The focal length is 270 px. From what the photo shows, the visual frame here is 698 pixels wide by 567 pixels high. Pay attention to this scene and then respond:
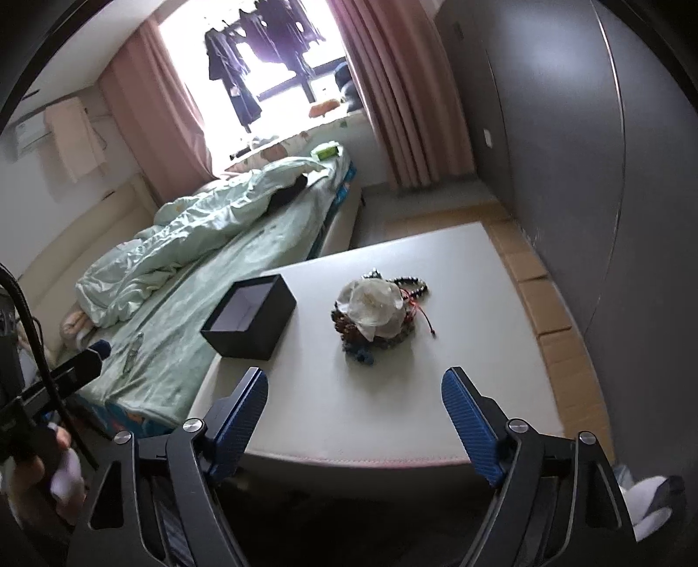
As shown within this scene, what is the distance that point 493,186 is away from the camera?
1.300 meters

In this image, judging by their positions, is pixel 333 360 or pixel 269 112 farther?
pixel 269 112

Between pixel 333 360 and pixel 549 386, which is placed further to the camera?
pixel 333 360

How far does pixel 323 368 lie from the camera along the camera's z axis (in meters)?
0.304

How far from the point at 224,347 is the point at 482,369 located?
333mm

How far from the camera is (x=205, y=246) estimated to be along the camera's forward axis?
821 millimetres

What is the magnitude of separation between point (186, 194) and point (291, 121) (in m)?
1.232

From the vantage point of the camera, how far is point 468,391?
0.089 m

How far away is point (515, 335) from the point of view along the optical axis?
23.6 centimetres

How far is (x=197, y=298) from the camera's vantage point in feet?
1.910

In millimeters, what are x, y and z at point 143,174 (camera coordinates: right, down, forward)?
(-2040, -1230, 1805)

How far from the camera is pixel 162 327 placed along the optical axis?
0.546 m

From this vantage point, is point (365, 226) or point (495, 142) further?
point (365, 226)

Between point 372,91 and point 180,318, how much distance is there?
156.2cm

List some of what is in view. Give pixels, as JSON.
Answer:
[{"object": "box", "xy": [251, 316]}]

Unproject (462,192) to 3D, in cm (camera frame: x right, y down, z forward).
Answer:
(69.0, -67.7, 149.5)

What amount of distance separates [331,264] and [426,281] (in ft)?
0.606

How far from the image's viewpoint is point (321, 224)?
3.100 ft
